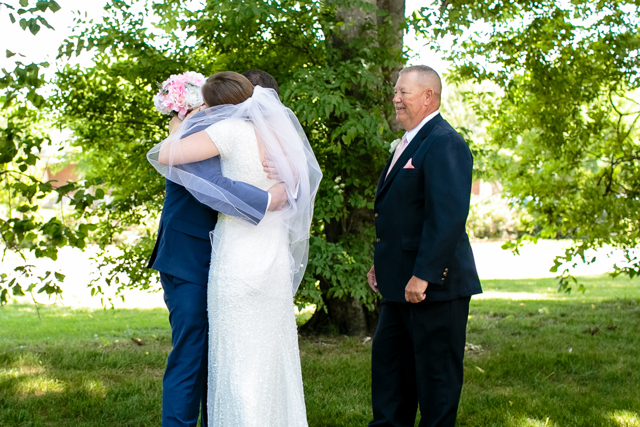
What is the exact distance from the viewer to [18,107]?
21.7ft

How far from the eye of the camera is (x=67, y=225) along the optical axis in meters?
5.73

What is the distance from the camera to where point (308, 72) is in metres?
6.09

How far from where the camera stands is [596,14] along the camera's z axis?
29.6 feet

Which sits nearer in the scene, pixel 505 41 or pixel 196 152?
pixel 196 152

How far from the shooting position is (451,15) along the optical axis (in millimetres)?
7777

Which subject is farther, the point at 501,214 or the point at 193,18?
the point at 501,214

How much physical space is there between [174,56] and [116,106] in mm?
755

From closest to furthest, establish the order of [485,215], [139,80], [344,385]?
[344,385], [139,80], [485,215]

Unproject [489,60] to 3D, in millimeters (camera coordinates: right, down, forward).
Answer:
(2101, -1899, 9252)

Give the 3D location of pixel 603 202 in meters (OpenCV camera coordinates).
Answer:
(3.21, -0.12, 8.43)

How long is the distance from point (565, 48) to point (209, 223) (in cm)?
638

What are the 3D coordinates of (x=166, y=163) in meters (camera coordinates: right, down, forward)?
(-0.72, -0.23, 3.42)

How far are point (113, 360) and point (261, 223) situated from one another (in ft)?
11.5

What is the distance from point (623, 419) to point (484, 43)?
5720 mm

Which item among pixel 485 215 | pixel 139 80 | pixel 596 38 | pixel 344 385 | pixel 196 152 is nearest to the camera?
pixel 196 152

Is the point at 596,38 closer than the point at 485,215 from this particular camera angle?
Yes

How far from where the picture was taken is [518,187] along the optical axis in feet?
29.9

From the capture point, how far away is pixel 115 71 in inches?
267

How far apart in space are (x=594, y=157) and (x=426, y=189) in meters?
6.89

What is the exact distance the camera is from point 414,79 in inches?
152

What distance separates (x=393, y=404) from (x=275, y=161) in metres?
1.55

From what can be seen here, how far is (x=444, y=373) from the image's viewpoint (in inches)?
148
